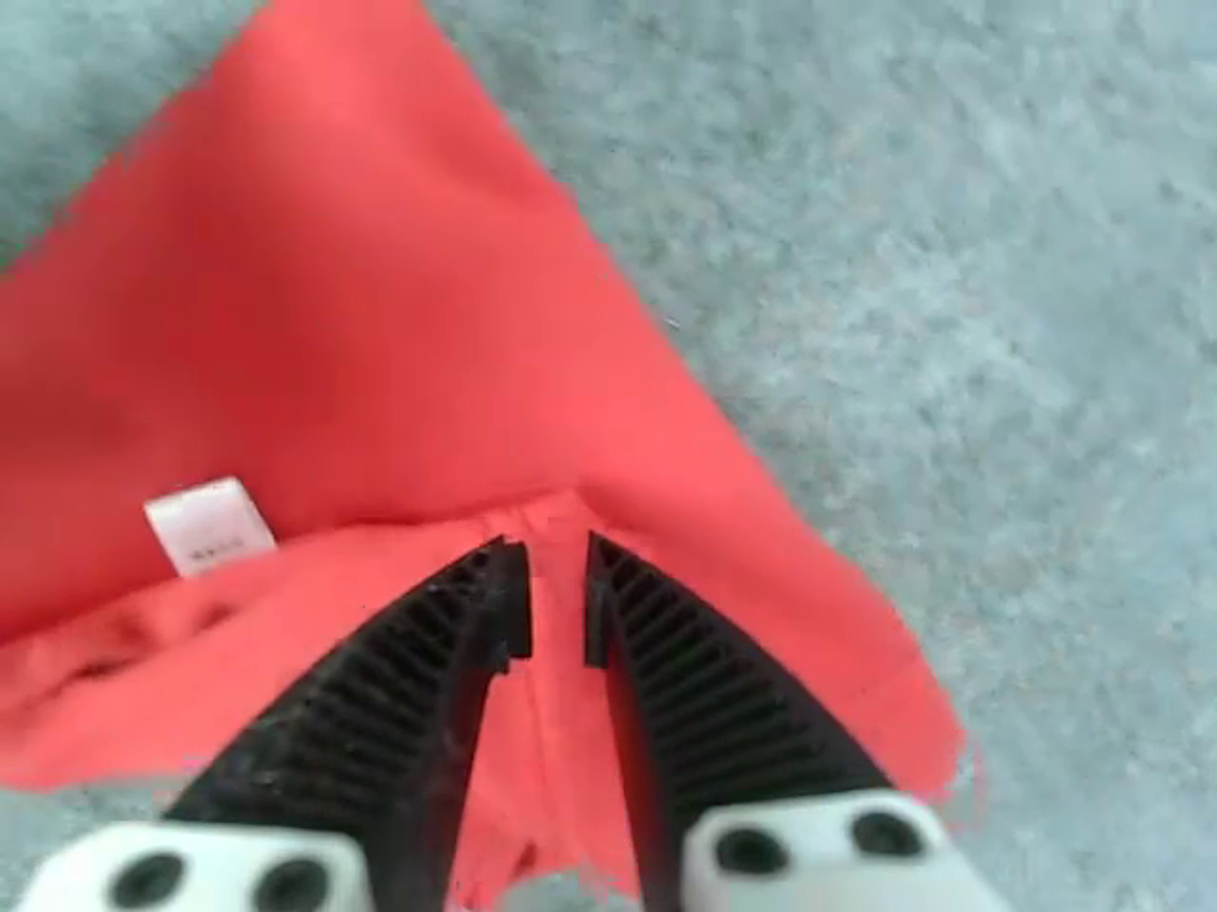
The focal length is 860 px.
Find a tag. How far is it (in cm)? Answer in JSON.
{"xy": [212, 527], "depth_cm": 15.7}
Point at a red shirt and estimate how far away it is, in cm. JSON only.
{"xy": [345, 342], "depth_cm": 14.8}
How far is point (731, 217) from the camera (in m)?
0.159
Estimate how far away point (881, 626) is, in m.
0.188
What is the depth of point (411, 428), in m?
0.154
